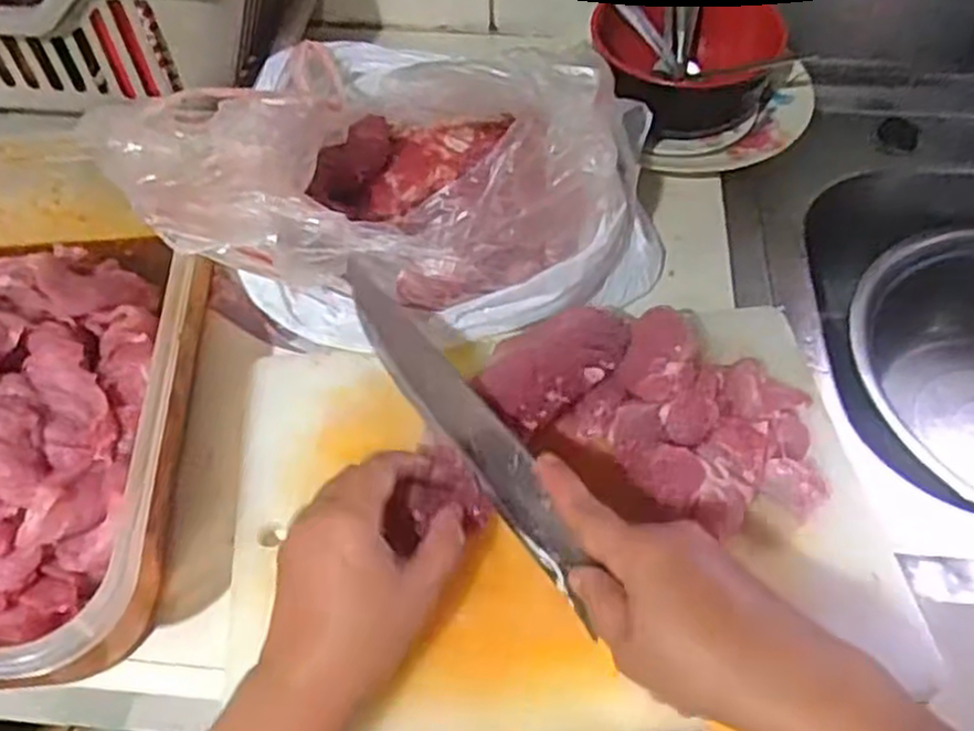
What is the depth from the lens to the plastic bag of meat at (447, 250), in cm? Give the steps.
Edge pixels: (101, 171), (649, 114)
True size across the view: about 36.4 cm
Apparent size = sqrt((649 - 101)^2 + (171 - 114)^2) = 551 px
Focal length: about 820 px
Distance = focal length * true size / apparent size = 820 * 36.4 / 551 = 54.2 cm
